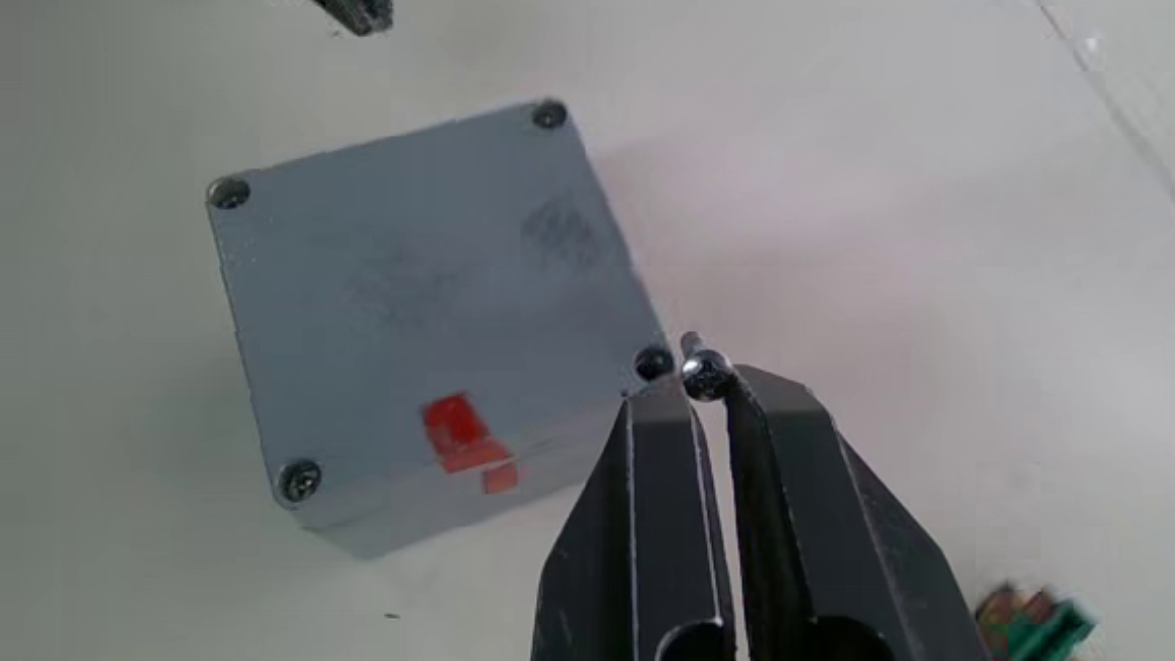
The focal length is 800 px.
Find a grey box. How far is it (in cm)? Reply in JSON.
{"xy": [444, 318], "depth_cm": 15.3}
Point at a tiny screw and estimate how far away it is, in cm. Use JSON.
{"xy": [549, 114], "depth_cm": 17.5}
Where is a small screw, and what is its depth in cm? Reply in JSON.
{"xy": [299, 476], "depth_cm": 14.2}
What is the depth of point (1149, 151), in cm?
25.2
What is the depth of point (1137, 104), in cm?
26.0
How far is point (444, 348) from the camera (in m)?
0.151
